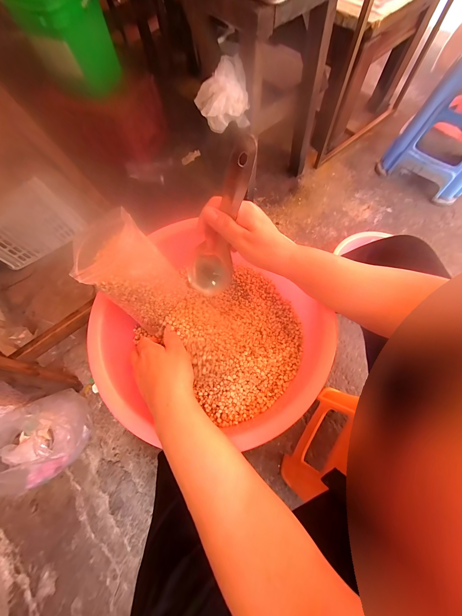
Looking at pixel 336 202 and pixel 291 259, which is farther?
pixel 336 202

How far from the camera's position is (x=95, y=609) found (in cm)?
56.6

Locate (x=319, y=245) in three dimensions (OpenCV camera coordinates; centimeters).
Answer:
(35.9, -25.4, 96.7)

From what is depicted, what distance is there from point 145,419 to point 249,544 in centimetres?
15.9

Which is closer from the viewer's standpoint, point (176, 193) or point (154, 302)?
point (154, 302)

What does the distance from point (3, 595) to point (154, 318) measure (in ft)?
2.771

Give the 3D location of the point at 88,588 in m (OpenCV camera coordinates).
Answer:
(-0.347, 0.682, 0.580)

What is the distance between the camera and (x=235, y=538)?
0.633 ft

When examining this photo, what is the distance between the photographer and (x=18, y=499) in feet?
2.155

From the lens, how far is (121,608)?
56.8 cm

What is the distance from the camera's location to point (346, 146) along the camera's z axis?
114.1cm

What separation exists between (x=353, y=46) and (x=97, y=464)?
156.9 cm

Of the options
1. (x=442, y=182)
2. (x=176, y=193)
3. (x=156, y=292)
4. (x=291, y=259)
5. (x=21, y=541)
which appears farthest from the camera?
(x=176, y=193)

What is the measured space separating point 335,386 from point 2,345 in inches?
42.40

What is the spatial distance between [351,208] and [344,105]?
19.06 inches

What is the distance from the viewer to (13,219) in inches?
35.01

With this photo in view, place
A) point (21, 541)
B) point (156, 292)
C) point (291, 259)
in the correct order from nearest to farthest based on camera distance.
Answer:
1. point (291, 259)
2. point (156, 292)
3. point (21, 541)

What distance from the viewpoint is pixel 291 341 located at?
364 millimetres

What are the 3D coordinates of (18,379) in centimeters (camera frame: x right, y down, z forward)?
(-52.6, 17.8, 59.2)

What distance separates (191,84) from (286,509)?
78.64 inches

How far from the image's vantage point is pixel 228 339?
33.3 cm

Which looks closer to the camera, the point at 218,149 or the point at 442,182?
the point at 442,182

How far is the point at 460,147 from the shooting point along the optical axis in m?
1.169
